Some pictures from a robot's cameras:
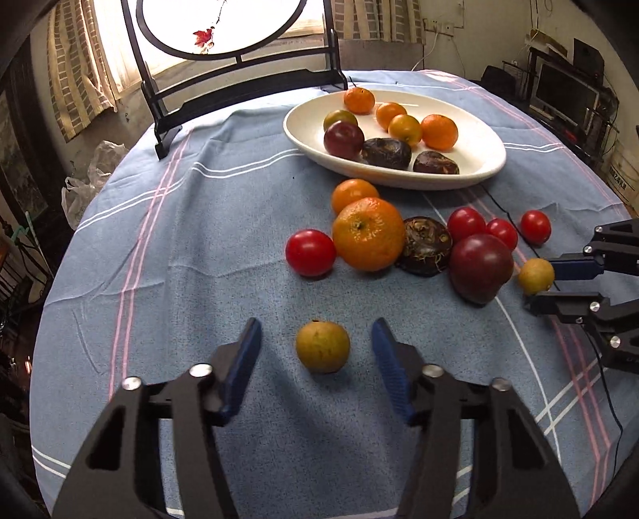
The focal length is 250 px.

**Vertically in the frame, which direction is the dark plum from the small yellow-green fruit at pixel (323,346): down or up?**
Up.

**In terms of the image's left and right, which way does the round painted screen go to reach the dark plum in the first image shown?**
Right.

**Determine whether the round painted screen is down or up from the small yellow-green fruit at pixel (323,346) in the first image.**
Up.

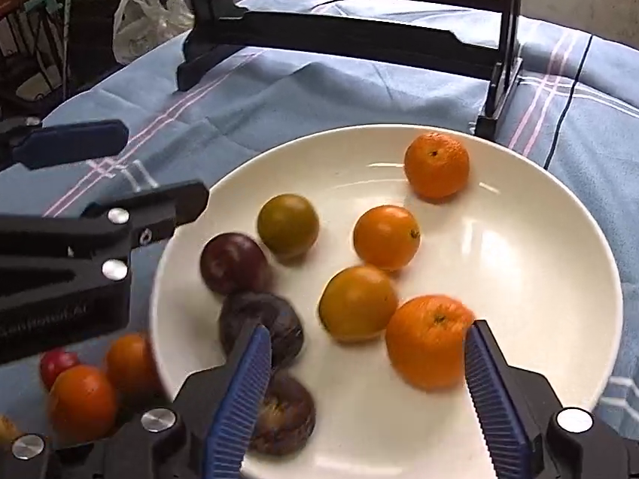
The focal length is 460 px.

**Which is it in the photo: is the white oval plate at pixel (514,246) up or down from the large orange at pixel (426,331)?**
Up.

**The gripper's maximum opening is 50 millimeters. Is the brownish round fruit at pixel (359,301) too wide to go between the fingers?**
No.

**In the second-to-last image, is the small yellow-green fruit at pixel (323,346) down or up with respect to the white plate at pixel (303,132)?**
Down.

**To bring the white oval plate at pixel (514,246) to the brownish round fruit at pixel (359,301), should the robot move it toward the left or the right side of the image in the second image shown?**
Left.

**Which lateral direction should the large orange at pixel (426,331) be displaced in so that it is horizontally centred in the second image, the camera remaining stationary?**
Left.

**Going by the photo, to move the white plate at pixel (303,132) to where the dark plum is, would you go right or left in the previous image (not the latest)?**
Right.

